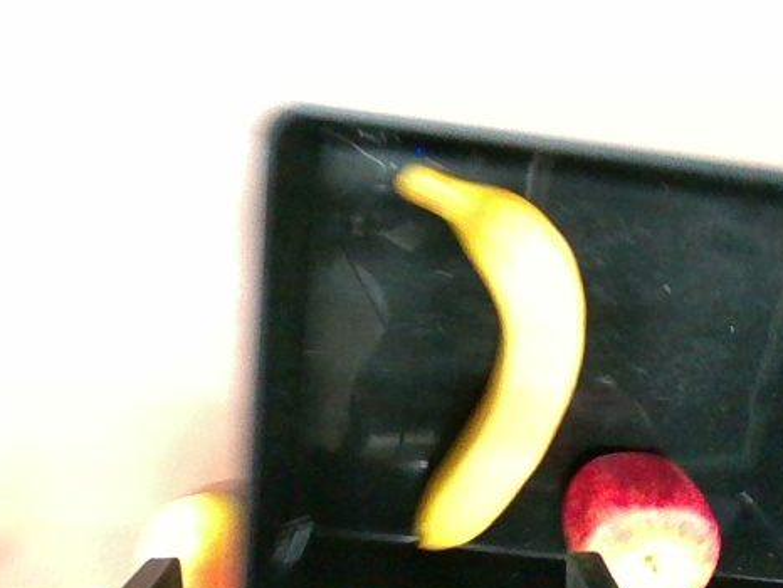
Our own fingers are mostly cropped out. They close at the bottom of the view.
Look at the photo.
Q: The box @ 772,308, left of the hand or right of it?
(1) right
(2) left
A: 1
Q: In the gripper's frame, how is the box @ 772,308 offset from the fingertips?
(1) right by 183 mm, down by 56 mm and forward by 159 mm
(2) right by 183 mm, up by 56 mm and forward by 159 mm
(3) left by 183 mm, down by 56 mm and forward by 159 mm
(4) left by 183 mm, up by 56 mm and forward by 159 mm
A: 2
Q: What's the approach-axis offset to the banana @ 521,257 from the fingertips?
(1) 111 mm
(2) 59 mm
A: 1
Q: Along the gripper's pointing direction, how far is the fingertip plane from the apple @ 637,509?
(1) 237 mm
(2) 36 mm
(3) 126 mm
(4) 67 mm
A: 3
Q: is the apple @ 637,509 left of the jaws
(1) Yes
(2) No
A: 2
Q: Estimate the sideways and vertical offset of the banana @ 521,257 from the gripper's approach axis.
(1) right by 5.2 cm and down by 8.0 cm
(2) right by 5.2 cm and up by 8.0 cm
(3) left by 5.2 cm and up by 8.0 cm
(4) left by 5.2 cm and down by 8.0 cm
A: 2
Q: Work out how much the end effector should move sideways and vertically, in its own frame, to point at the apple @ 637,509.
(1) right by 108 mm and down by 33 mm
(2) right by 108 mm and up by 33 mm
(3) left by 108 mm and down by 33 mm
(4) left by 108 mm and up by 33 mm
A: 1
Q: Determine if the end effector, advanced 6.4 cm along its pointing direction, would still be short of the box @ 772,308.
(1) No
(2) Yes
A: 2
